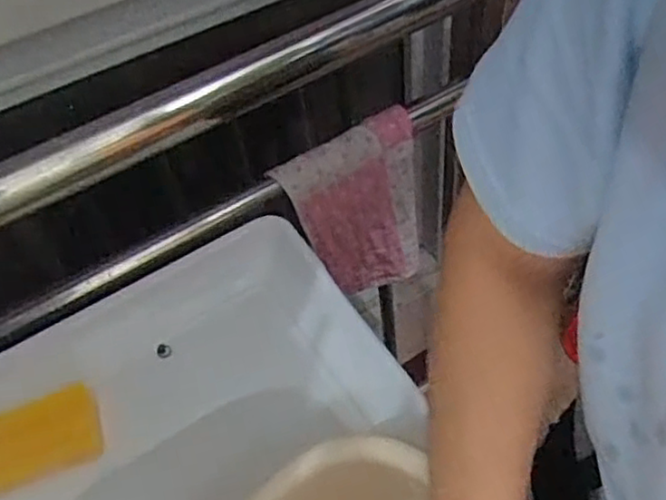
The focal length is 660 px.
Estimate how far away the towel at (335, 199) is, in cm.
84.8
